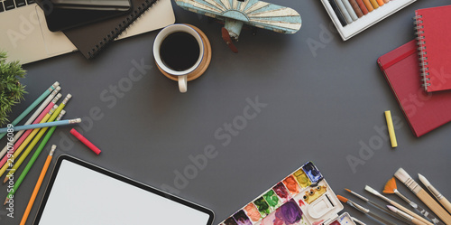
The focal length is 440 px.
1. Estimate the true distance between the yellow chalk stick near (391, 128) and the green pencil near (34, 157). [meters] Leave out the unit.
0.621
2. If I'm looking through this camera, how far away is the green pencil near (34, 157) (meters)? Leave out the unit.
0.759
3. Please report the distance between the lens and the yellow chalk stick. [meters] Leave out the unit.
0.756
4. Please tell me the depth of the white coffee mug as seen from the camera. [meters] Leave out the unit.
0.713
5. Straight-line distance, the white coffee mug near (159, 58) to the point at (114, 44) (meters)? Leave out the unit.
0.105
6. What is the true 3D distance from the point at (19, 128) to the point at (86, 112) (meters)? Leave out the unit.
0.115
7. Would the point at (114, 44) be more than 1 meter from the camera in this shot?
no
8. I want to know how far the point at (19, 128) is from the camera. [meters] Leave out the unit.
0.750
